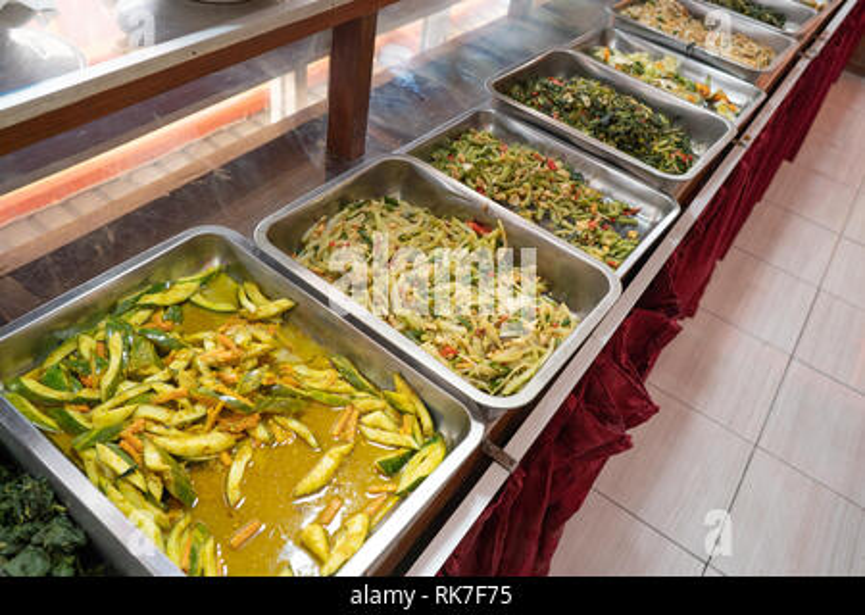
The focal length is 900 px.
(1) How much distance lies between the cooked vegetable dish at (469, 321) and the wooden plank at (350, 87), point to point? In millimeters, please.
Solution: approx. 406 mm
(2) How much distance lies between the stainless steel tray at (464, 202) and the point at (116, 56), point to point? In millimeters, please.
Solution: approx. 585 mm
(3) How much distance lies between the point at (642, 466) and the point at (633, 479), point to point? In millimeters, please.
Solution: approx. 44 mm
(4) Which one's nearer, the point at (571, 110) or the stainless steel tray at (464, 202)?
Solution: the stainless steel tray at (464, 202)
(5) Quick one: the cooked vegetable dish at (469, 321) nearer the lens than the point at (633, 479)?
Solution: yes
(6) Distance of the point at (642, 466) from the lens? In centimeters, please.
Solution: approx. 181.8 cm
